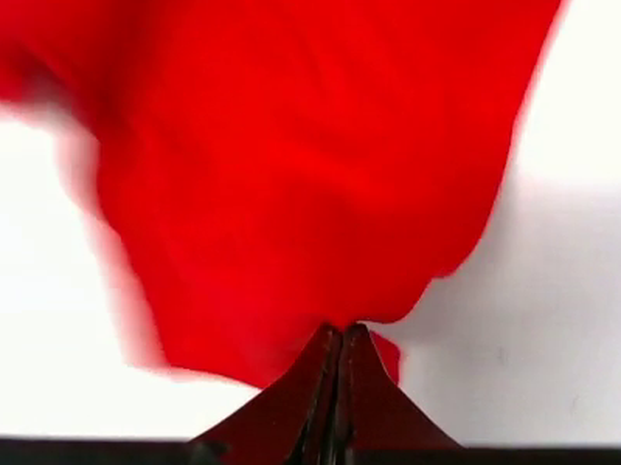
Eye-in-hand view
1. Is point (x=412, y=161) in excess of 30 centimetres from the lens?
no
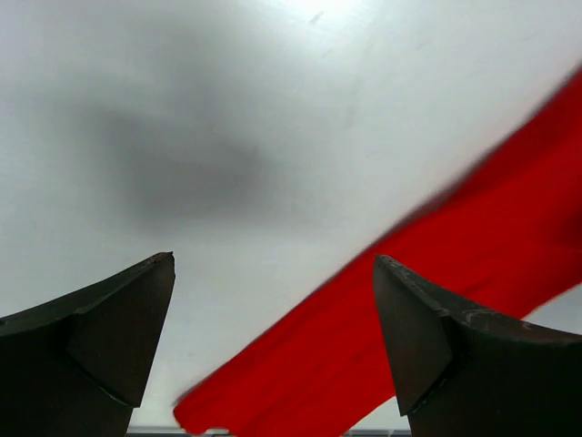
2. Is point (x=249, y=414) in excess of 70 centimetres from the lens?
no
